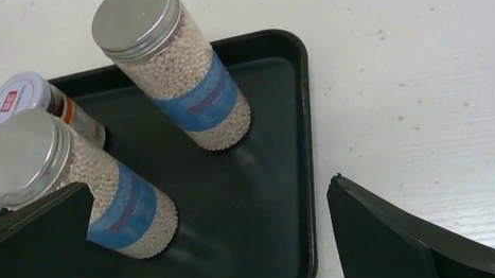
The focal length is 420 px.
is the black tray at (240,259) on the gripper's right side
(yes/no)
Yes

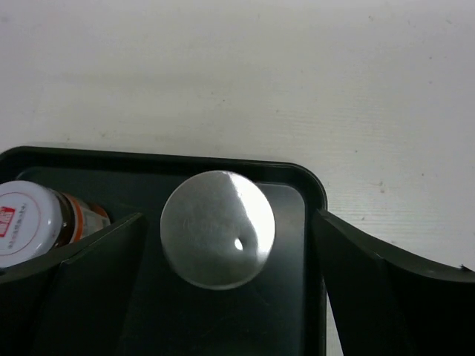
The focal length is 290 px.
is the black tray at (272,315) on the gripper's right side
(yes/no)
Yes

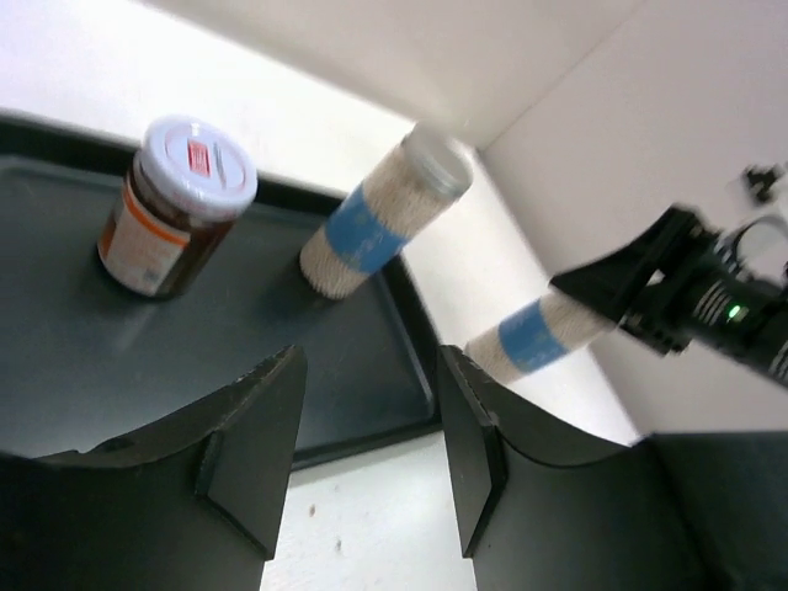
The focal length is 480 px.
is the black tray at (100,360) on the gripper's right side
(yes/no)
No

